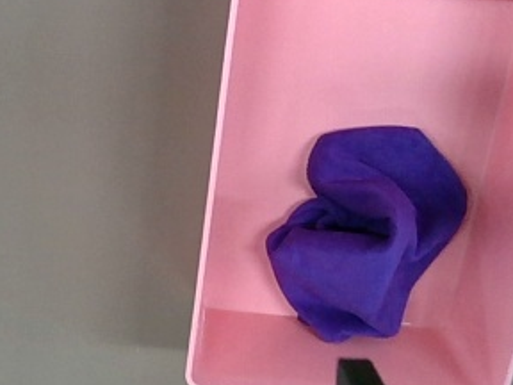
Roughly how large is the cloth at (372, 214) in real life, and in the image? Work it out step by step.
Actual size ≈ 18.8 cm
Edge pixels: (314, 331), (415, 129)
Size in pixels = √((415 − 314)² + (331 − 129)²) = 226 px
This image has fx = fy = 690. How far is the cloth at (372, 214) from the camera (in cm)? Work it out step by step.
Distance from the camera = focal length × actual size / size in pixels = 690 × 18.8 / 226 = 57.4 cm
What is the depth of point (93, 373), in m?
0.627
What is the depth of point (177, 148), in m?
0.563
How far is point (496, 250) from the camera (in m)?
0.544
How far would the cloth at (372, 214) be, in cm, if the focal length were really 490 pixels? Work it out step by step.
Distance from the camera = focal length × actual size / size in pixels = 490 × 18.8 / 226 = 40.8 cm
